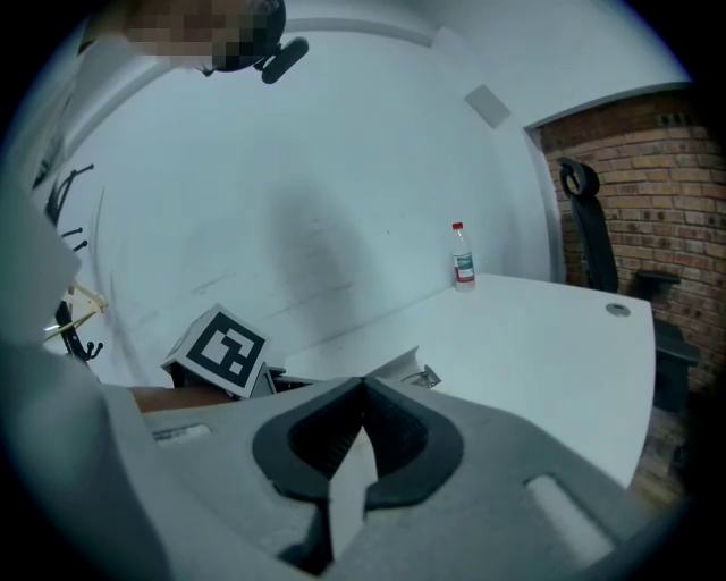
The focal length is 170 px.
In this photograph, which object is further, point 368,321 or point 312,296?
point 368,321

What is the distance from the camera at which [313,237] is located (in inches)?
18.43

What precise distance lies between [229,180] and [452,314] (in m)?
0.744

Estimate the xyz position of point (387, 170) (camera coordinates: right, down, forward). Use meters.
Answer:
(0.076, -0.392, 0.500)

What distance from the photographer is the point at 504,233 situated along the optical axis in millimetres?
702

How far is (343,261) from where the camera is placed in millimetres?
501

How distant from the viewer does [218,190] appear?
14.42 inches

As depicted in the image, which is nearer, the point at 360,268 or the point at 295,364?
the point at 295,364

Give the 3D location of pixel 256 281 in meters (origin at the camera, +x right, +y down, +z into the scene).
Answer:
(-0.305, -0.020, 0.439)

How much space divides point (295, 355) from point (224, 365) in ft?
1.356

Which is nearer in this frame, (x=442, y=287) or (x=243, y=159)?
(x=243, y=159)

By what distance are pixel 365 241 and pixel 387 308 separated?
226 mm

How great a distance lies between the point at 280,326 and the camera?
0.471 m

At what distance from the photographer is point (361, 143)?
0.462 m

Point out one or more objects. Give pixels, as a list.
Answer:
- desk (545, 330)
- case (391, 367)

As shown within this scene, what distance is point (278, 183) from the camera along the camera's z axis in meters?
0.417

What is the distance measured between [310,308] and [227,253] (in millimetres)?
289

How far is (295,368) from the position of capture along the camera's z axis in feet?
1.365
